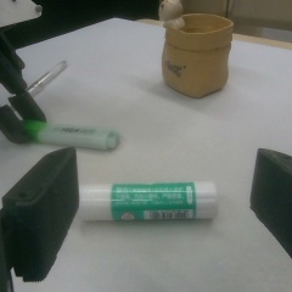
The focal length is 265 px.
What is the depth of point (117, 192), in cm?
18.1
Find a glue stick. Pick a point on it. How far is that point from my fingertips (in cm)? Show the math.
Where the fingertips would meet: pixel (161, 166), depth ~ 11.2 cm
Glue stick: pixel (148, 201), depth ~ 17.8 cm
Forward = object depth - fingertip depth = 17.8 - 11.2 = 6.6 cm
Right of the fingertips ~ -0.3 cm
Down from the fingertips ~ 2.8 cm
Total distance = sqrt(forward**2 + right**2 + down**2) = sqrt(6.6**2 + (-0.3)**2 + 2.8**2) = 7.2 cm
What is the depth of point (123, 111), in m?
0.312
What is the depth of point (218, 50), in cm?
28.6
